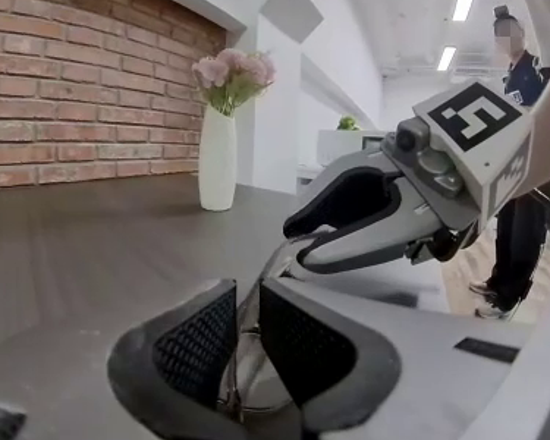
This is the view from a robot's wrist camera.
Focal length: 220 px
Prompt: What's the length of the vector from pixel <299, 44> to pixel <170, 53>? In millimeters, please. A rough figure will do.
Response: about 781 mm

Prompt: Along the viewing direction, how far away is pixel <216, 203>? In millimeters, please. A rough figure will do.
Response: about 404 mm

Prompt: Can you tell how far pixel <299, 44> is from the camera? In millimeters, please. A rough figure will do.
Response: about 1014 mm

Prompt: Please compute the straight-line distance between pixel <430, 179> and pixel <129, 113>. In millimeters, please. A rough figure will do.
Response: about 799 mm

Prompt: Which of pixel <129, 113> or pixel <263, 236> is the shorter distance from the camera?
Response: pixel <263, 236>

